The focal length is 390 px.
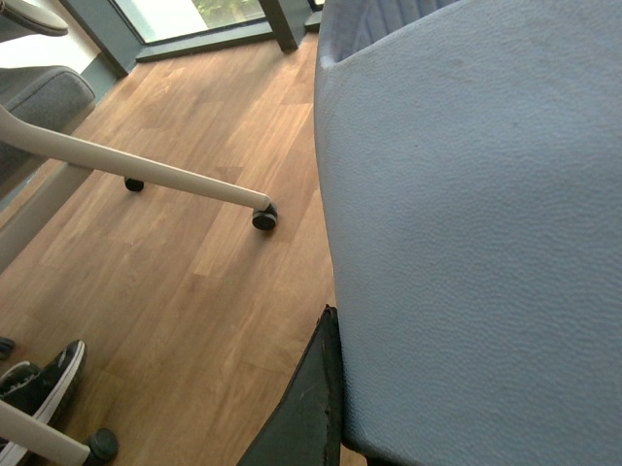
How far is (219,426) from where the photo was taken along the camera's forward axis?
60.5cm

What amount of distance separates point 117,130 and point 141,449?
110.4 centimetres

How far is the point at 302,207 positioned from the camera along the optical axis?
79.0cm

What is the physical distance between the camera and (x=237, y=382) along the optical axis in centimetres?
63.4

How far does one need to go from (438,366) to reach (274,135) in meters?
0.96

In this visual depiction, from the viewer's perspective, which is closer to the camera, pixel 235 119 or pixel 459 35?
pixel 459 35

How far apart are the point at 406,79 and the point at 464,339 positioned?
0.145 ft

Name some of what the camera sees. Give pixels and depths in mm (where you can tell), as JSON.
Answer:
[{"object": "black caster", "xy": [263, 218], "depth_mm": 765}, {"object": "white chair leg", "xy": [147, 165]}]

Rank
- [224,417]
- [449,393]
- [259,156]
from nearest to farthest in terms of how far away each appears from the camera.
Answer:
1. [449,393]
2. [224,417]
3. [259,156]

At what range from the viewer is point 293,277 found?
704mm

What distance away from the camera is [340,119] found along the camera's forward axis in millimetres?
76

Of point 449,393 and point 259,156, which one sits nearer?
point 449,393

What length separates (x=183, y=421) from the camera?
0.63 m

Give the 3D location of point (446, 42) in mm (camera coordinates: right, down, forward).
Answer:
(22, -32, 63)

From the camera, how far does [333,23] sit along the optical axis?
0.09 meters

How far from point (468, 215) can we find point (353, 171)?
0.02 m

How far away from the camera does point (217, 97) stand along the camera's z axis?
121.2cm

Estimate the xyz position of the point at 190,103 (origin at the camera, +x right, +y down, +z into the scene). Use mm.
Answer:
(-392, -440, 1260)
